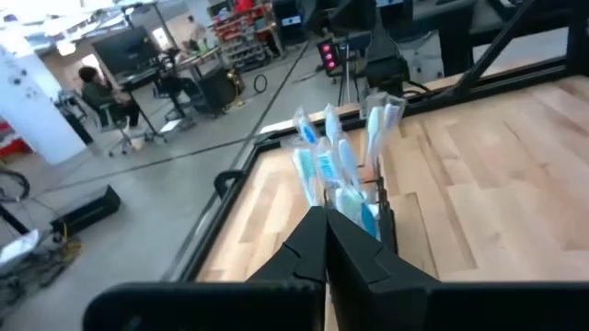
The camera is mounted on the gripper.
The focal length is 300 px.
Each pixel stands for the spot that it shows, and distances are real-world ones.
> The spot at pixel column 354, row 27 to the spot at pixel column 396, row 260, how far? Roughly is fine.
43 cm
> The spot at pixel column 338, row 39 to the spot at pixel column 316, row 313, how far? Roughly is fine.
46 cm
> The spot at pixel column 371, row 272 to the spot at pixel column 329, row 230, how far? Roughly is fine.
3 cm
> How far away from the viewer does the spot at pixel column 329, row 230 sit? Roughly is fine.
9 cm
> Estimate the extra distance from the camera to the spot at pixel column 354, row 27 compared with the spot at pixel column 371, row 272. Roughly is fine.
36 cm
